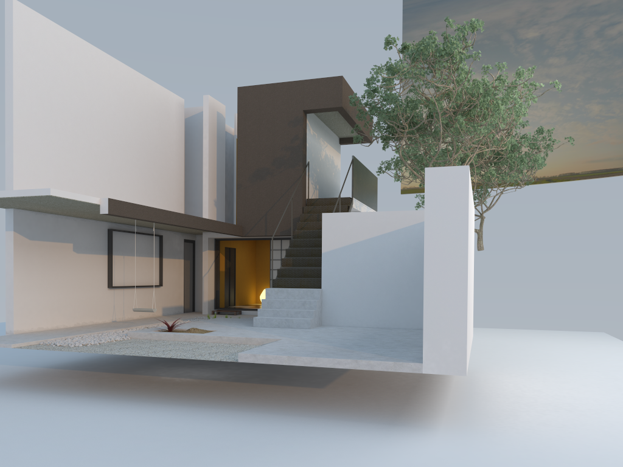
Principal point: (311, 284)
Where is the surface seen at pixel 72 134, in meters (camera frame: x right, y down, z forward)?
(-4.72, -2.97, 10.62)

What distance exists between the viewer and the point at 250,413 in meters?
6.83

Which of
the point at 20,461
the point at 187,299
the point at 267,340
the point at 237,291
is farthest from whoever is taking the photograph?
the point at 237,291

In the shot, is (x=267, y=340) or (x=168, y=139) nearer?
(x=267, y=340)

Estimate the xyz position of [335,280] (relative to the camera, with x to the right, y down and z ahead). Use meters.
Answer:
(0.48, -0.08, 10.65)

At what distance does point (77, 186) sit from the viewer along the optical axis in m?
10.8

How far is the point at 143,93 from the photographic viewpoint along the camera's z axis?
12800 mm

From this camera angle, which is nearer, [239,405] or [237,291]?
[239,405]

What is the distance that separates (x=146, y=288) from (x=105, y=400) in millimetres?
5857

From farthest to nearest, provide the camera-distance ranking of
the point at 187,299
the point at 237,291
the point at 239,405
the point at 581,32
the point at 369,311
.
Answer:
the point at 581,32 → the point at 237,291 → the point at 187,299 → the point at 369,311 → the point at 239,405

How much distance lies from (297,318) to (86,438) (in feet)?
16.6

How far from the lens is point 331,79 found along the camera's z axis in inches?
505

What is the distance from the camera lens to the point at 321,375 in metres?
9.43

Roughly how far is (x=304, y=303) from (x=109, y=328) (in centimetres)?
380

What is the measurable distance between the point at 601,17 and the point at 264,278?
16.1 meters

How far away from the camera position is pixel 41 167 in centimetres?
989

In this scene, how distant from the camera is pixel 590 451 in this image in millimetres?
5426

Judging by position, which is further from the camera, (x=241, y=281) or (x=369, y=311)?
(x=241, y=281)

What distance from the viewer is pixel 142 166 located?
12.8 meters

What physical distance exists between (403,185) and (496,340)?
11.5m

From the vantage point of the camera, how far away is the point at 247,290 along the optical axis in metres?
16.6

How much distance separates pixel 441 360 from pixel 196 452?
285 cm

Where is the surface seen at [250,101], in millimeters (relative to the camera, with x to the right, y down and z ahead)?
(-1532, -4586, 13454)
